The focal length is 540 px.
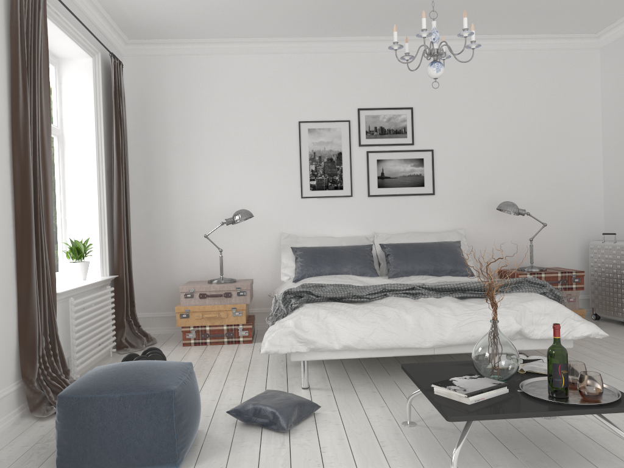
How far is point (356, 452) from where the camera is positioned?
8.28 ft

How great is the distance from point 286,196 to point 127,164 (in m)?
1.61

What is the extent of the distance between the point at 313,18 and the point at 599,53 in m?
3.21

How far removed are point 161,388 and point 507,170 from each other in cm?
463

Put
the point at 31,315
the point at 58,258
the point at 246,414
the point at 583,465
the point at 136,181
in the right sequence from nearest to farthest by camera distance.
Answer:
the point at 583,465 → the point at 246,414 → the point at 31,315 → the point at 58,258 → the point at 136,181

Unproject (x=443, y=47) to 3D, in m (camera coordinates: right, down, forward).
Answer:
(0.88, -1.25, 3.62)

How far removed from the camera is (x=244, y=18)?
199 inches

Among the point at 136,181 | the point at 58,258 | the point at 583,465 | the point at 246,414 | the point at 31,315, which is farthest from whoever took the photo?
the point at 136,181

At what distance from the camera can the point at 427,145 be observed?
579 cm

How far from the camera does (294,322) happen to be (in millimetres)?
3425

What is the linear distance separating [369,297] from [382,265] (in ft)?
5.03

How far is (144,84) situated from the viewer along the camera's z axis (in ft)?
18.4

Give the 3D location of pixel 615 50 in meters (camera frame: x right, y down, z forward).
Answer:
(3.15, -1.91, 5.62)

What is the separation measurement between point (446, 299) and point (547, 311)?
0.65m

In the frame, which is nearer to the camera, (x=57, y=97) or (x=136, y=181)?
(x=57, y=97)

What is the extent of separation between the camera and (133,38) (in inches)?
216

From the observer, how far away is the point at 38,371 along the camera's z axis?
324 centimetres

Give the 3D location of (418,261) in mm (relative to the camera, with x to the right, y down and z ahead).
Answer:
(1006, 257, 5115)

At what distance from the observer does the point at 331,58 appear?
5.72 metres

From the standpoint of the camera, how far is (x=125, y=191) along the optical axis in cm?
511

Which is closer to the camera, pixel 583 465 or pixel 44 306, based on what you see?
pixel 583 465

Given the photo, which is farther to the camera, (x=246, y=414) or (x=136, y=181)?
(x=136, y=181)

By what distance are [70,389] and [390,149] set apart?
4184 millimetres
